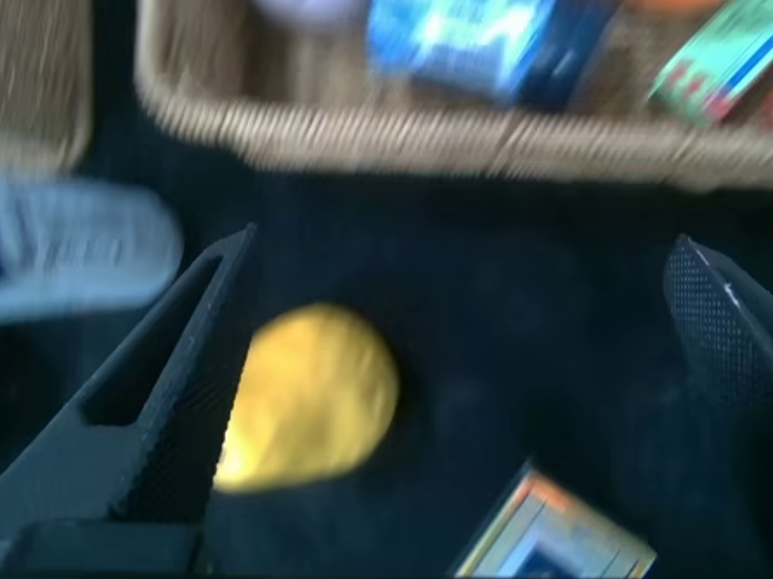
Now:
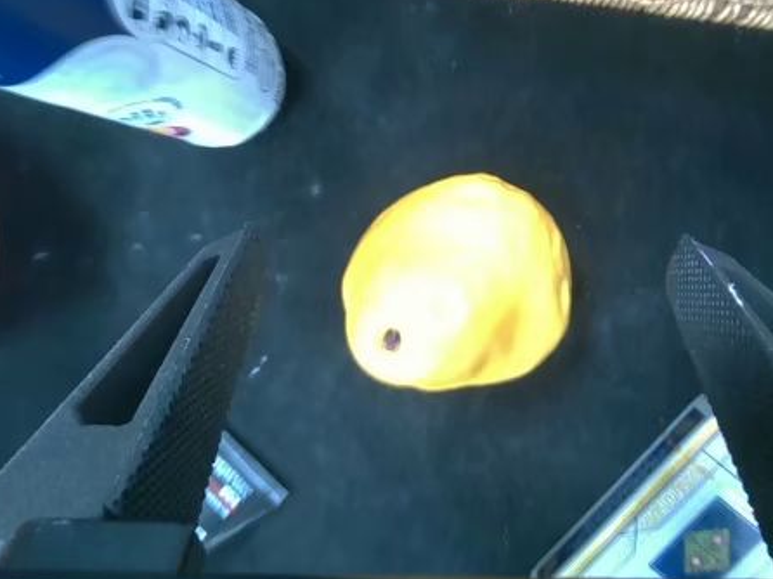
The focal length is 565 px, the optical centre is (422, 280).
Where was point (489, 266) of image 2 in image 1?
[297, 390]
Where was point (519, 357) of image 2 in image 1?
[333, 453]
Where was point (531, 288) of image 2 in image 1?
[337, 401]
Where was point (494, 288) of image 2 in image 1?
[300, 407]
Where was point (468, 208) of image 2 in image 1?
[290, 346]
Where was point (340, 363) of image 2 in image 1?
hidden
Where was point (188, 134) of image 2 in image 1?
[107, 299]
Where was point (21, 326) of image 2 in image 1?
[0, 449]
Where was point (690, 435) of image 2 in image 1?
[509, 498]
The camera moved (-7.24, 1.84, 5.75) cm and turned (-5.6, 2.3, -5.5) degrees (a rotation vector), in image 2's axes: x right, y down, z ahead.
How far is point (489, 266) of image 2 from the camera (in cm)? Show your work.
Same point in image 1: (297, 390)
Lens distortion: small
Without the rotation = (297, 390) rotated by (5.6, -2.3, 5.5) degrees = (267, 321)
Parallax in x = 267 - 489 = -222 px
Pixels from centre = 267 - 422 = -155 px
Depth = (focal length × move right - pixels from centre × move ahead) / parallax = (565 × (-7.24) - (-155) × 5.75) / (-222) = (-4090.6 - (-891.25)) / (-222) = -3199.35 / (-222) = 14.4 cm
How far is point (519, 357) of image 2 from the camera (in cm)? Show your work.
Same point in image 1: (333, 453)
Lens distortion: small
Without the rotation = (333, 453) rotated by (5.6, -2.3, 5.5) degrees = (299, 385)
Parallax in x = 299 - 519 = -220 px
Pixels from centre = 299 - 422 = -123 px
Depth = (focal length × move right - pixels from centre × move ahead) / parallax = (565 × (-7.24) - (-123) × 5.75) / (-220) = (-4090.6 - (-707.25)) / (-220) = -3383.35 / (-220) = 15.4 cm
